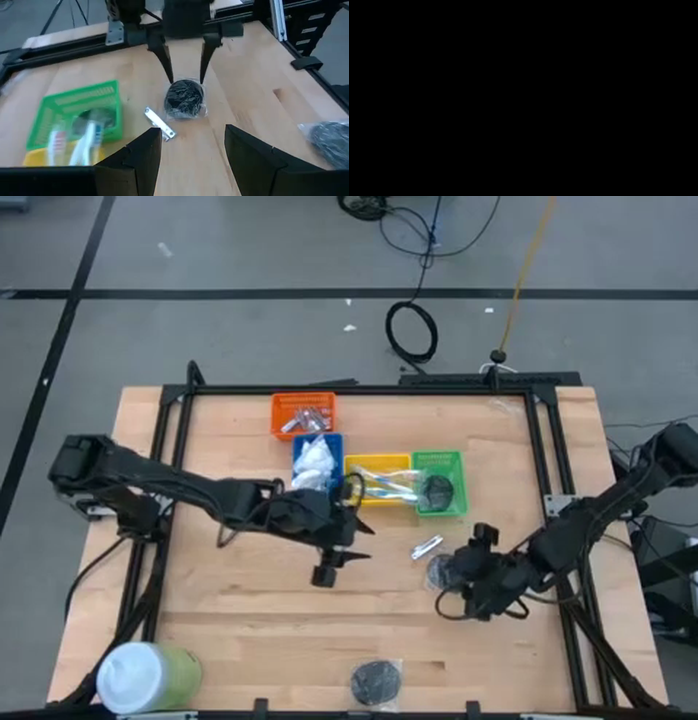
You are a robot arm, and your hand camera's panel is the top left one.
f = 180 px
[INFO] fingertips to the disc at pixel (184, 99): 24 centimeters
